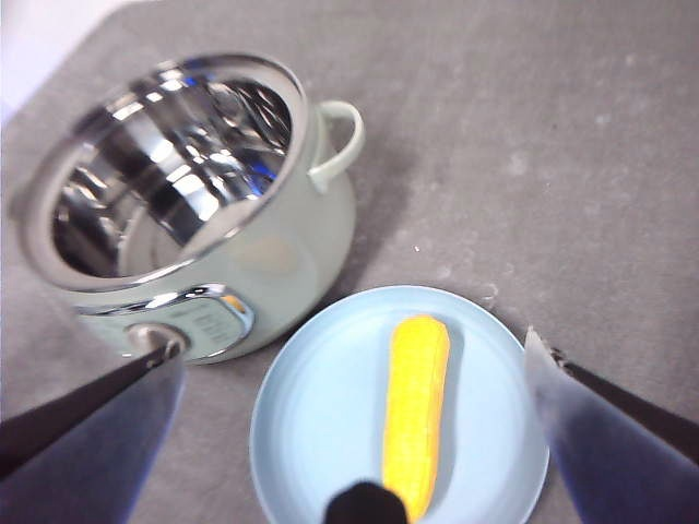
Operator: If this photo were flipped left to right, would the steamer appear to the left or right of the corn?
Robot: right
Operator: In standard pixel coordinates, does the steamer have a larger x-coordinate than the corn?
Robot: no
